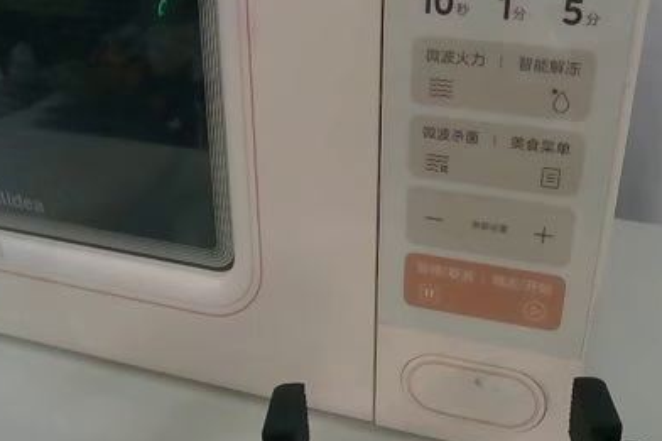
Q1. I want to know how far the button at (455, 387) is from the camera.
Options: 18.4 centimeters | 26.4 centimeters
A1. 26.4 centimeters

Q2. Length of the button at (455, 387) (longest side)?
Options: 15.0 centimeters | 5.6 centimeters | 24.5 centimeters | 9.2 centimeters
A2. 5.6 centimeters

